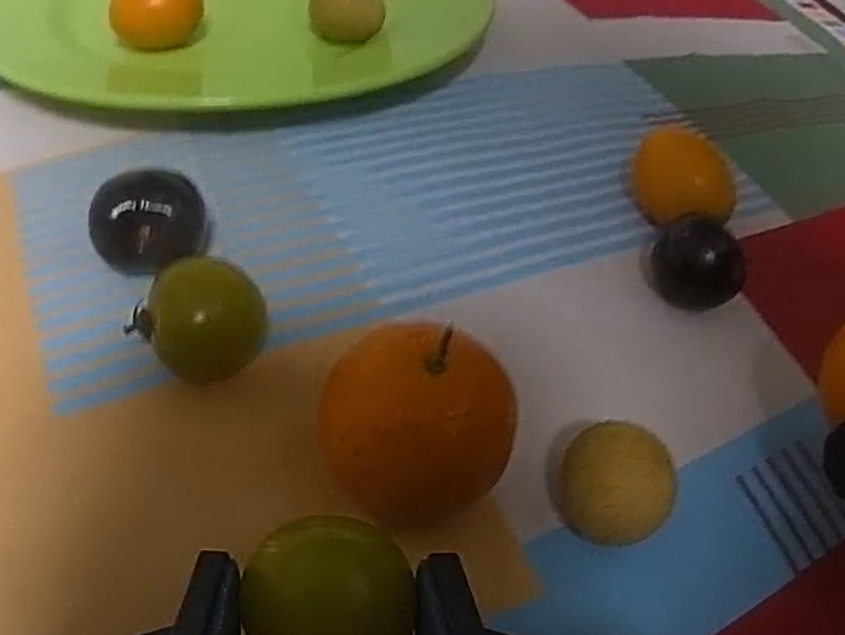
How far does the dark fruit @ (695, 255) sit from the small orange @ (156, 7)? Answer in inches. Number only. 7.8
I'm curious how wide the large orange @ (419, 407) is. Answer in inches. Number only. 1.5
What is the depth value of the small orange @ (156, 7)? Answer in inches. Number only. 9.4
